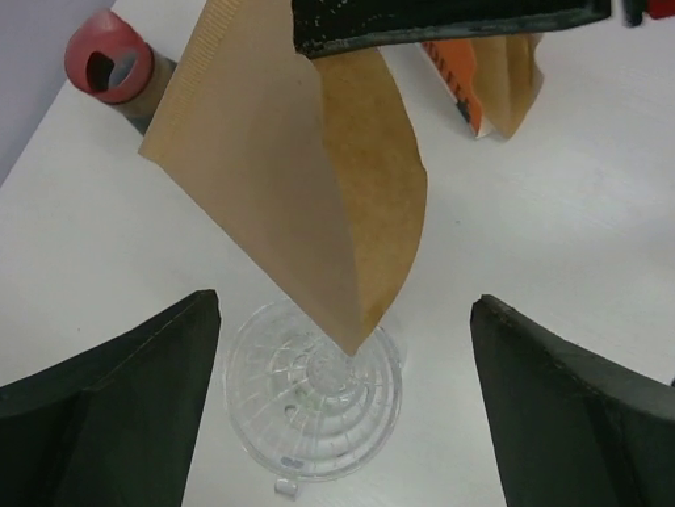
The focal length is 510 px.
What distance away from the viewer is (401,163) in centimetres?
15.6

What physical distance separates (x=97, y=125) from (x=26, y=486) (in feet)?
1.952

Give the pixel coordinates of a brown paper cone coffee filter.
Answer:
(306,176)

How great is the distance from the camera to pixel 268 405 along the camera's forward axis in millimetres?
500

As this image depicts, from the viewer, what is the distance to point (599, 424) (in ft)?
0.241

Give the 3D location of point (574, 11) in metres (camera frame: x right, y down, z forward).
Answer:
(0.045, -0.046, 0.095)

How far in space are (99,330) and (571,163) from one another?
1.683 ft

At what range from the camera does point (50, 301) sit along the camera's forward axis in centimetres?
57.0

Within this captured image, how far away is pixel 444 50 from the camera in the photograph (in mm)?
461

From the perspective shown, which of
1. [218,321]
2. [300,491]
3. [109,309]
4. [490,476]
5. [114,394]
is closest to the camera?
[114,394]

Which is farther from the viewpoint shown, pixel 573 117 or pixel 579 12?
pixel 573 117

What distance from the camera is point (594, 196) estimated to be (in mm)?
473

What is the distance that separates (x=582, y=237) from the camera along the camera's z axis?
1.546 ft

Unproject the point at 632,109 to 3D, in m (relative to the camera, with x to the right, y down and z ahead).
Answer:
(0.277, -0.135, 0.473)

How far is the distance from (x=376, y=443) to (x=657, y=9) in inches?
17.87

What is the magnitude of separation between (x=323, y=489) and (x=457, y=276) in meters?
0.240

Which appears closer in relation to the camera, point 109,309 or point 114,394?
point 114,394

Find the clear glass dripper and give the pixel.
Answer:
[317, 406]

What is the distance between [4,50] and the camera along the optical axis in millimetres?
518
